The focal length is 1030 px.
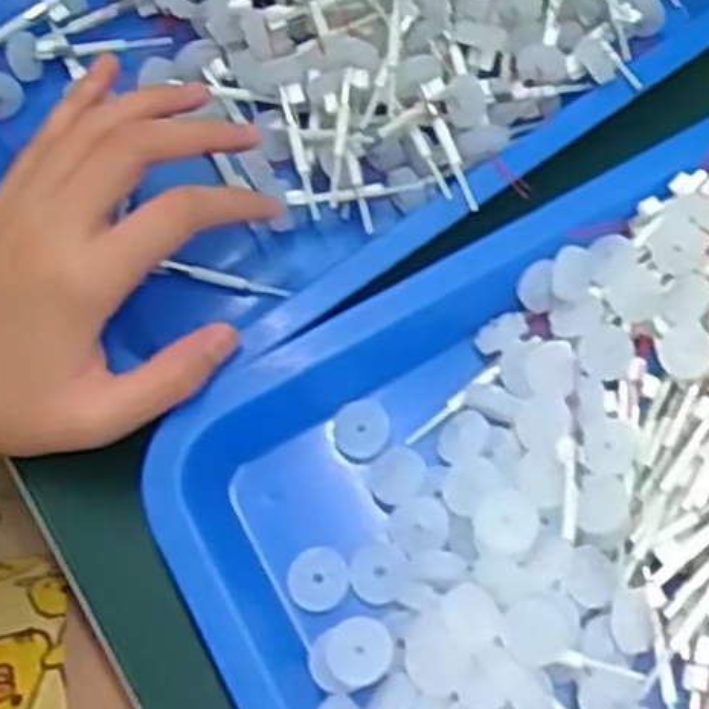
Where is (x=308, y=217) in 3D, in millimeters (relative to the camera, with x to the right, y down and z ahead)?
(-18, -57, 430)

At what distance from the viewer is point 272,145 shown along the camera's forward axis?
0.44 m

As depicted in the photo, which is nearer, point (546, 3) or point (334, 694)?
point (334, 694)

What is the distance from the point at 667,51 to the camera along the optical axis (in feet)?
1.40

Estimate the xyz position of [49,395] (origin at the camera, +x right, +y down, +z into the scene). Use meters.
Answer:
(-0.100, 0.013, 0.366)

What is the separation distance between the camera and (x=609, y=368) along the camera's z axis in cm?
38.8

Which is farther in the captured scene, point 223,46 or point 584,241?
point 223,46

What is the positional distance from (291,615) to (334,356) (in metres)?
0.09

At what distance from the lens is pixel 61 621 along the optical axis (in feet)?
1.73

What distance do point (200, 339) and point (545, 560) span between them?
0.14 metres

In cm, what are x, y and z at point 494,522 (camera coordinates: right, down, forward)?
(4.8, 5.6, 35.3)

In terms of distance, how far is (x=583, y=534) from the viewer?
36.1cm

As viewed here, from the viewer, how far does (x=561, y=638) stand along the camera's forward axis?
34.2cm

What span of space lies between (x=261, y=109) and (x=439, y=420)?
0.505 feet

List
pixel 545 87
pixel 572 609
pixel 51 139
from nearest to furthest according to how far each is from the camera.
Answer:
pixel 572 609, pixel 51 139, pixel 545 87

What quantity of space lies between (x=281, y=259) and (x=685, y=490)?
187mm

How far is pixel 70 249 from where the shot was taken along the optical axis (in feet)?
1.20

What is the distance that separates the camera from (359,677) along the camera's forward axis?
0.36 meters

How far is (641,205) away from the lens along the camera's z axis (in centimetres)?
40.1

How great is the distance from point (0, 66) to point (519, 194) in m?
0.23

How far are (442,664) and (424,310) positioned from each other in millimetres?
126

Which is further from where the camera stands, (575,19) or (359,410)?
(575,19)

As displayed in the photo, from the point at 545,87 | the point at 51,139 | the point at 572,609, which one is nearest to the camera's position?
the point at 572,609
